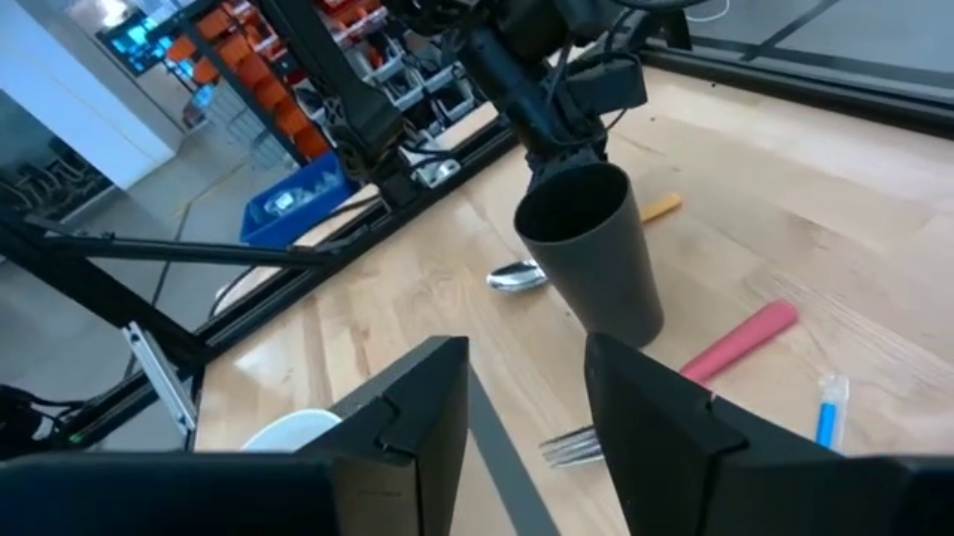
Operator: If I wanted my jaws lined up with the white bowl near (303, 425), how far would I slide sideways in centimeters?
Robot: left: 14.8
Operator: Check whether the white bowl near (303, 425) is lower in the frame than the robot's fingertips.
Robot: yes
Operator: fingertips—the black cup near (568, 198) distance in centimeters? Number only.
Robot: 24.2
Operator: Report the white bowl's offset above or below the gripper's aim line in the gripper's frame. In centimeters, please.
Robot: down: 19.0
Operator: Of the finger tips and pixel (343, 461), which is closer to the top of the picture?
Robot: the finger tips
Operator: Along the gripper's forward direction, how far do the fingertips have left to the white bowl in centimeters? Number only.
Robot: 21.5
